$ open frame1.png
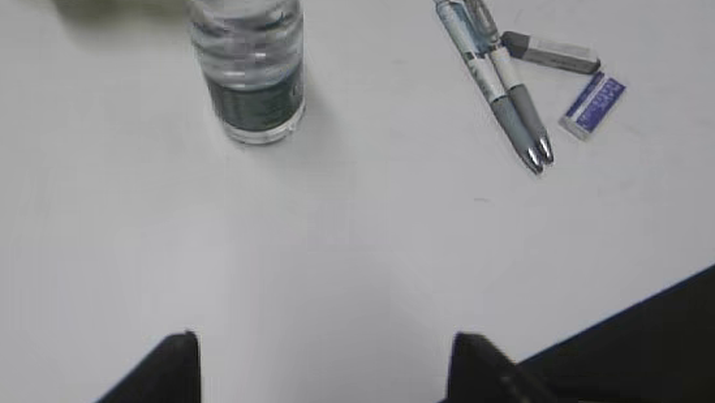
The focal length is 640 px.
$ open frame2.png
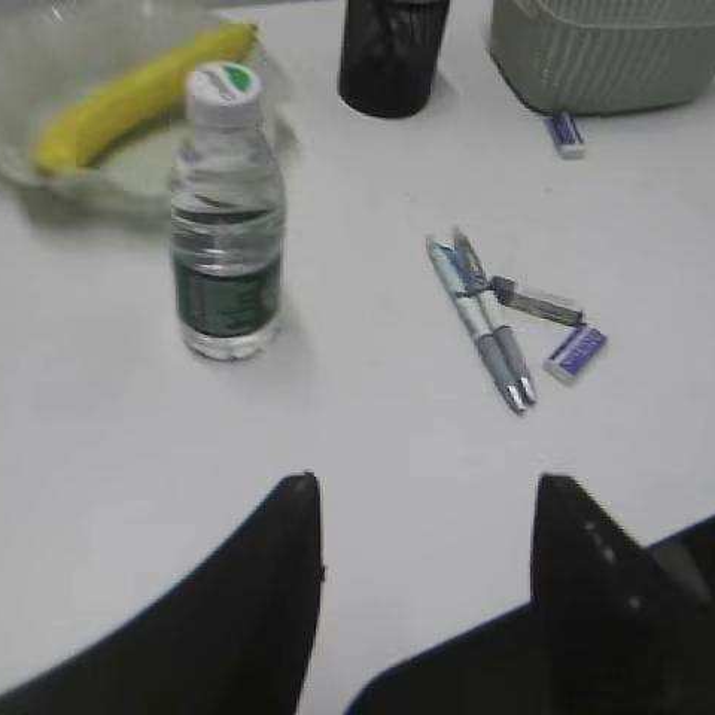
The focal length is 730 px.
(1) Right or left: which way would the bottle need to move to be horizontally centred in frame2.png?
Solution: right
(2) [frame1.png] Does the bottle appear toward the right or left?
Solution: left
